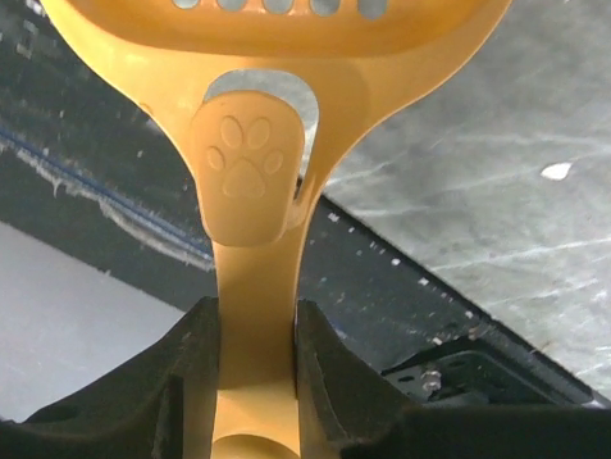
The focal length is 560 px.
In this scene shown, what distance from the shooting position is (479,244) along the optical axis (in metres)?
0.244

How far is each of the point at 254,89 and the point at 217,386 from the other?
69mm

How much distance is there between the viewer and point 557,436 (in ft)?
0.107

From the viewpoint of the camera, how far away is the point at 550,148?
19.9 cm

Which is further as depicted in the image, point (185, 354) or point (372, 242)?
point (372, 242)

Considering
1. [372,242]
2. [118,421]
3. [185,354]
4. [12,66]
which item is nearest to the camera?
[118,421]

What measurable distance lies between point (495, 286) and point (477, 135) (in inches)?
3.83

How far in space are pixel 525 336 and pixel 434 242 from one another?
98mm

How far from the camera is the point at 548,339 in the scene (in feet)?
0.993

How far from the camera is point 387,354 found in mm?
323

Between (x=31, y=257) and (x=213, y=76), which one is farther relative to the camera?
(x=31, y=257)

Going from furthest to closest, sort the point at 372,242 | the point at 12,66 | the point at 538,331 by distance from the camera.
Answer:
1. the point at 538,331
2. the point at 372,242
3. the point at 12,66

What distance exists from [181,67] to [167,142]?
4.26 inches

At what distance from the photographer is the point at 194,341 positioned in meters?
0.105

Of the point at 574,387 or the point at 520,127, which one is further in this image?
the point at 574,387

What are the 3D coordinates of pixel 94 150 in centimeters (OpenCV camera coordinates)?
(-8.3, -3.1, 21.5)

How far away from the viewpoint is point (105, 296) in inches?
11.71

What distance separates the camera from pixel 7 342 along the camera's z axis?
1.178 feet

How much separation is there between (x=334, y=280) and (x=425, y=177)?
79 millimetres

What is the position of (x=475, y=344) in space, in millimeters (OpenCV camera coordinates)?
(92, 62, 305)

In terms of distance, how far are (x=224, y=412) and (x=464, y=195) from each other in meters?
0.133

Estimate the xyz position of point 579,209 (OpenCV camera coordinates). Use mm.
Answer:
(107, -8, 223)

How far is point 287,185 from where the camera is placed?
11.0 centimetres
